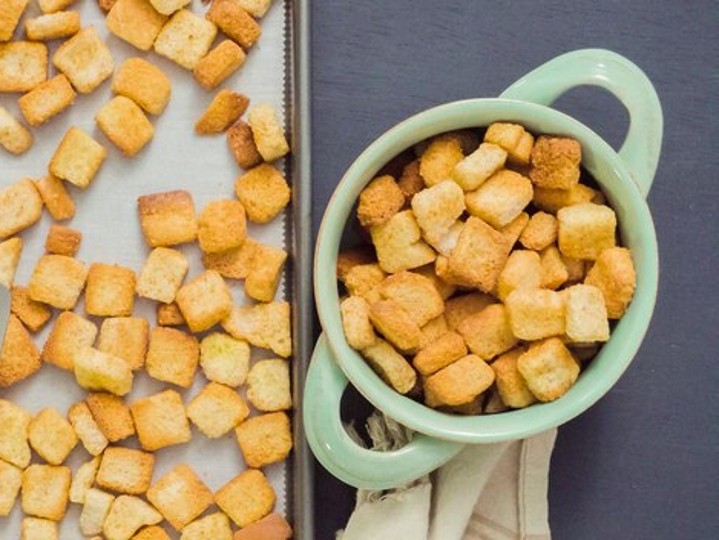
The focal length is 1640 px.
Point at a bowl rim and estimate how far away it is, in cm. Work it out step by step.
Location: (607, 353)
Opposite edges: (405, 424), (580, 123)
Span in pixels = sqrt((580 - 405)**2 + (424 - 123)**2) = 348 px
Real span ~ 13.7 cm
Distance = focal length * real span / span in pixels = 1640 * 13.7 / 348 = 64.6 cm
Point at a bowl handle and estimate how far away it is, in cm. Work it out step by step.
Location: (613, 83)
Opposite edges: (548, 62), (661, 141)
Span in pixels = sqrt((661 - 548)**2 + (141 - 62)**2) = 138 px
Real span ~ 5.5 cm
Distance = focal length * real span / span in pixels = 1640 * 5.5 / 138 = 65.4 cm
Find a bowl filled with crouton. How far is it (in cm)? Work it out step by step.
Location: (485, 270)
Opposite edges: (334, 473), (635, 68)
Span in pixels = sqrt((635 - 334)**2 + (473 - 68)**2) = 505 px
Real span ~ 20.1 cm
Distance = focal length * real span / span in pixels = 1640 * 20.1 / 505 = 65.3 cm
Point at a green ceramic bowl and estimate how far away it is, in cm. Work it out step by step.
Location: (632, 230)
Opposite edges: (338, 476), (638, 68)
Span in pixels = sqrt((638 - 338)**2 + (476 - 68)**2) = 506 px
Real span ~ 20.1 cm
Distance = focal length * real span / span in pixels = 1640 * 20.1 / 506 = 65.1 cm
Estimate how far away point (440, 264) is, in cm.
66.5
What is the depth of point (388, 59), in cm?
72.5
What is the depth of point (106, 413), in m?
0.71
